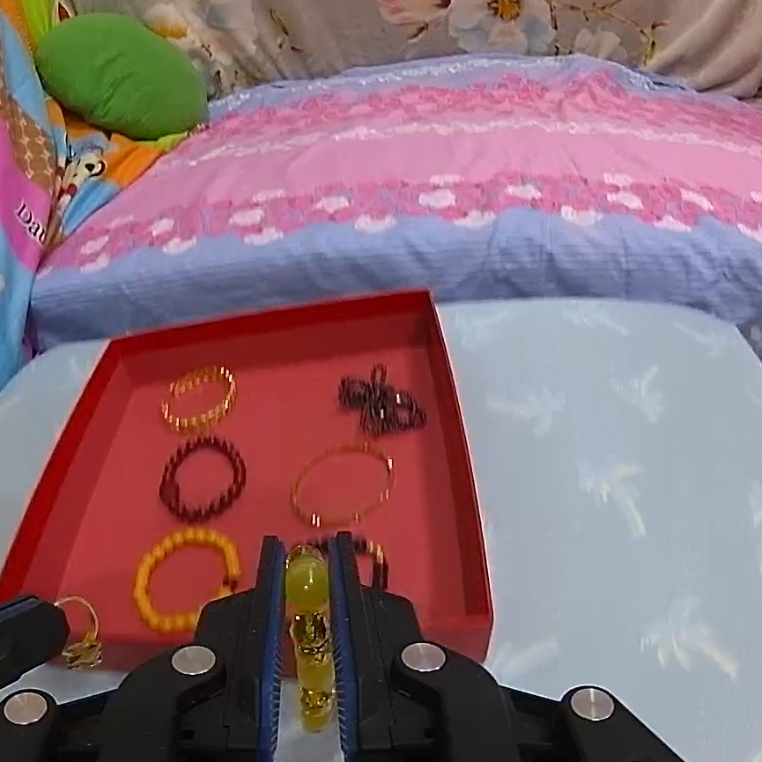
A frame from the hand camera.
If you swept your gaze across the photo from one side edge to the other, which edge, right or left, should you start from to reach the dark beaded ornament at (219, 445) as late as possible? right
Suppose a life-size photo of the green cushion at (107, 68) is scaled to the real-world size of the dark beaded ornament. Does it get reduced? yes
